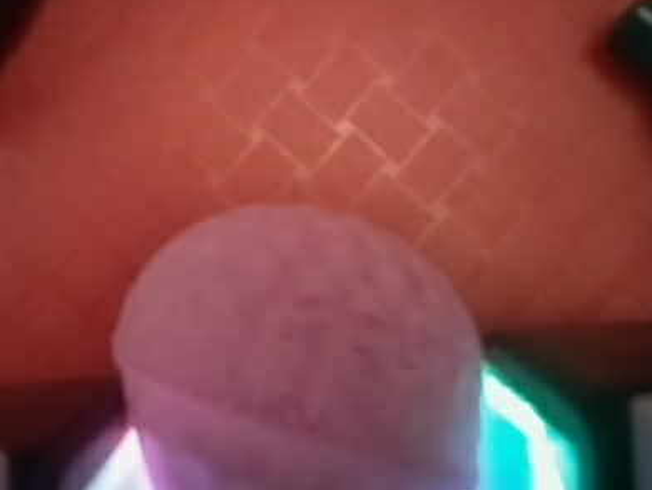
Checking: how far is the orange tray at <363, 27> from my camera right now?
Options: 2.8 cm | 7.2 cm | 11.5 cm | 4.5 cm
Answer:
7.2 cm
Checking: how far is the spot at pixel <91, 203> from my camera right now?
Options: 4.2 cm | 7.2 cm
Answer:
7.2 cm
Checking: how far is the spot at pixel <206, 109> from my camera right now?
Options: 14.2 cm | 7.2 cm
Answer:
7.2 cm
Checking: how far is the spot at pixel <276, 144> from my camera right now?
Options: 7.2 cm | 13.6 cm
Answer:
7.2 cm
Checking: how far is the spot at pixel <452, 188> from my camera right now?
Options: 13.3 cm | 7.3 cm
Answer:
7.3 cm
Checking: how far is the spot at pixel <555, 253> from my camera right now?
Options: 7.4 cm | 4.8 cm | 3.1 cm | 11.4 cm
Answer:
7.4 cm
